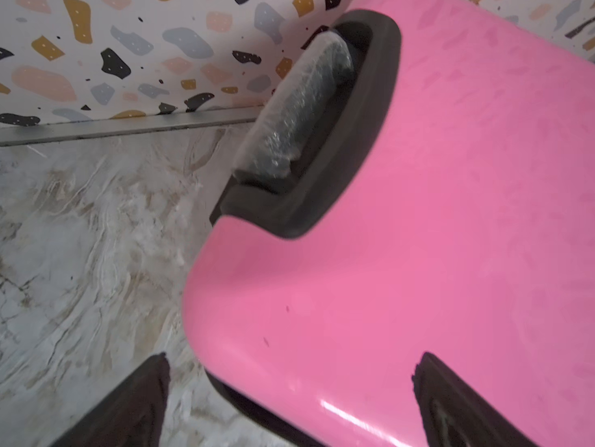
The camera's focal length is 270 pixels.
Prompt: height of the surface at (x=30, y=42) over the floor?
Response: approx. 11.9 cm

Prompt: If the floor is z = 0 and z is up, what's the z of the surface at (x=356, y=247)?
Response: approx. 23.0 cm

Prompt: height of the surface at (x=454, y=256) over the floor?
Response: approx. 23.1 cm

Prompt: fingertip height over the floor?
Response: approx. 28.2 cm

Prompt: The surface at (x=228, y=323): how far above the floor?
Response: approx. 21.8 cm

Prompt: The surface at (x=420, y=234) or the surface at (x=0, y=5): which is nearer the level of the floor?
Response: the surface at (x=0, y=5)

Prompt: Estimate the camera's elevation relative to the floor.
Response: approx. 38.7 cm

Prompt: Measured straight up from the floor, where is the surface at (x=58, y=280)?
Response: approx. 0.0 cm

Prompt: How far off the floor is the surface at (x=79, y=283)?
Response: approx. 0.0 cm

